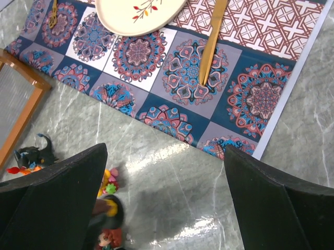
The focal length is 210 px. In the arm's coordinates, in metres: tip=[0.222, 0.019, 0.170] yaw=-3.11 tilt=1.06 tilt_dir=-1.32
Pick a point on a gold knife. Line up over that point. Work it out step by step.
Gold knife: pixel (211, 41)
Going straight down, the gripper lands at: (208, 150)
Error right in the picture: about 0.008 m
Error up in the picture: about 0.170 m
Picture right, in the arm's axes = (cos(yaw), sin(yaw)) = (cos(-3.11), sin(-3.11)) = (-1.000, -0.032)
Picture up, in the arm's axes = (-sin(yaw), cos(yaw)) = (0.032, -1.000)
Move = error right * picture right + error up * picture up = 0.008 * (-1.000, -0.032) + 0.170 * (0.032, -1.000) = (-0.003, -0.170) m
Goal = tip + move = (0.222, 0.019) + (-0.003, -0.170) = (0.219, -0.151) m
Length of the move = sqrt((-0.003)^2 + (-0.170)^2) = 0.170 m
Already lined up (within 0.02 m)? 0.170 >= 0.02, so no
